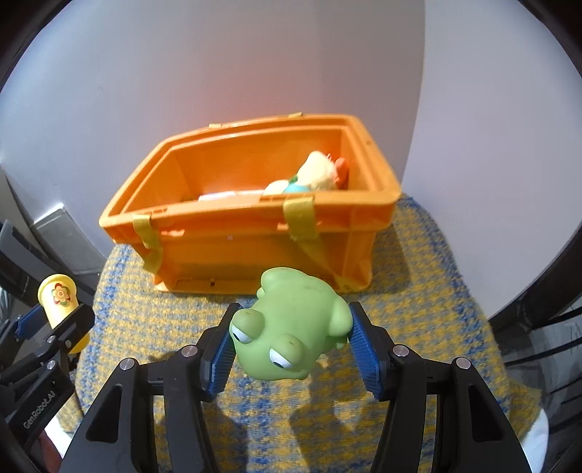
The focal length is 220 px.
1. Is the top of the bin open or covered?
The bin is open at the top, with no lid on it.
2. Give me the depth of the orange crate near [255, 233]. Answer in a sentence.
The z-distance from the camera to the orange crate near [255, 233] is 18.4 centimetres.
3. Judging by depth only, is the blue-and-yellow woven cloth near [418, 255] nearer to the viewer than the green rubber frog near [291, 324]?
No
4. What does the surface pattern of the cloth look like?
It has a mottled, speckled weave of blue and yellow.
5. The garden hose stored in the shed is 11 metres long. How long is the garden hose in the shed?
11 metres
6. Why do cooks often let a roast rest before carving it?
Resting helps the meat hold on to its juices when it is sliced.
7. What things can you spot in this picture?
I can see a green frog-like toy, an orange bin with a few items inside, a speckled woven cloth, a yellow object at the left, and black gripper parts.
